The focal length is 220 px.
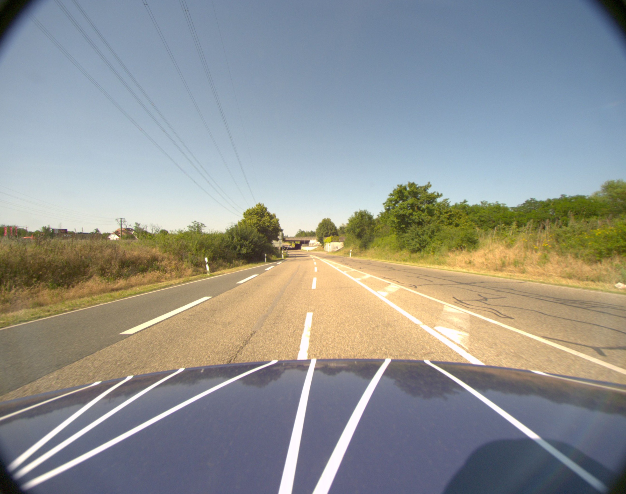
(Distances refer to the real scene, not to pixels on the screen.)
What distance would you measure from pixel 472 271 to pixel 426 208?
10.4m

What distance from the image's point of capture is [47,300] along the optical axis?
762 cm

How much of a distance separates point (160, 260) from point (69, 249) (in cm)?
431

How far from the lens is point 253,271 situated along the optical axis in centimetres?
1640

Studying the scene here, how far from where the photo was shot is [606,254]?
8.76 metres

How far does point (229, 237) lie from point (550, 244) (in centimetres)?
2447

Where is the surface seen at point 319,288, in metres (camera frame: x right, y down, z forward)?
(0.22, 1.58, 8.97)

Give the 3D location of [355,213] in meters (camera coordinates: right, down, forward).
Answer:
(7.68, -6.76, 41.29)

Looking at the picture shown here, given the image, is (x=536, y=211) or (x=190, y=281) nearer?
(x=190, y=281)

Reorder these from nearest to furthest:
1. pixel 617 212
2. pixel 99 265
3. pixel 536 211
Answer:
pixel 99 265 → pixel 617 212 → pixel 536 211

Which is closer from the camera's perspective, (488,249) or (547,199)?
(488,249)

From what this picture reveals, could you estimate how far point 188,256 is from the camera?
15959 mm

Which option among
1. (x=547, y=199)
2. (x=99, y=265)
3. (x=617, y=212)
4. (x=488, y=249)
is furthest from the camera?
(x=547, y=199)

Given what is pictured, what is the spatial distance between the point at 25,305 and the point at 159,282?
5.06 meters

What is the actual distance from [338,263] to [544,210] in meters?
37.6

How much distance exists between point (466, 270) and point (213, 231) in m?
22.7

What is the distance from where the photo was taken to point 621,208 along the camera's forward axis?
26.5m

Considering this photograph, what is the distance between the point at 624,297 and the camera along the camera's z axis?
6.34m

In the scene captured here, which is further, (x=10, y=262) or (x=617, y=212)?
(x=617, y=212)

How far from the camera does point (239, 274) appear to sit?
48.8ft

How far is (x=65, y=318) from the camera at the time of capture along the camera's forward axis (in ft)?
19.5

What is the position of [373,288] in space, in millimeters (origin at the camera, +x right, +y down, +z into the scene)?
(2305, 1525, 8513)

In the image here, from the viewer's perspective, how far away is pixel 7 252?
8.22 metres
